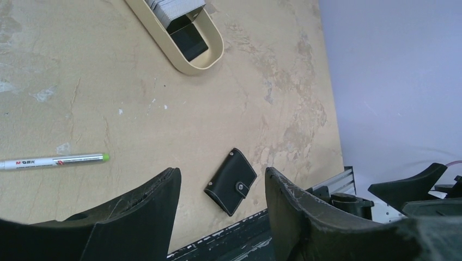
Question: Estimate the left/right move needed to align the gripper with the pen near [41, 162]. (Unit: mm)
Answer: Just about 211 mm to the left.

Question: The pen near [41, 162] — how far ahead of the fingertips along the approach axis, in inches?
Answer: Approximately 2.8 in.

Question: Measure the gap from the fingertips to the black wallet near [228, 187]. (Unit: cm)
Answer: roughly 28.7 cm

